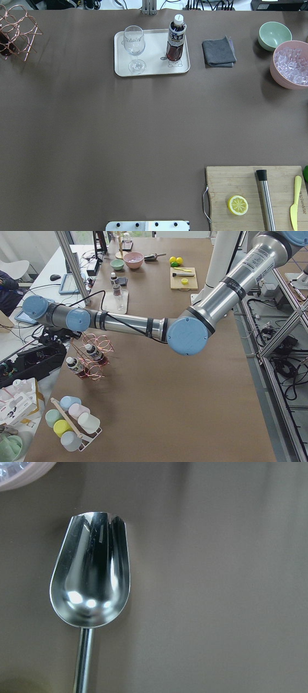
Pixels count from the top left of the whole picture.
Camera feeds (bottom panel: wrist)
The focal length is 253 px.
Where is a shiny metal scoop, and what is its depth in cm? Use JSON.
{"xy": [90, 571], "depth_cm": 31.8}
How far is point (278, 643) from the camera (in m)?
0.350
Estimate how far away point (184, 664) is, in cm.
35.3
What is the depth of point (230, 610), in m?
0.347
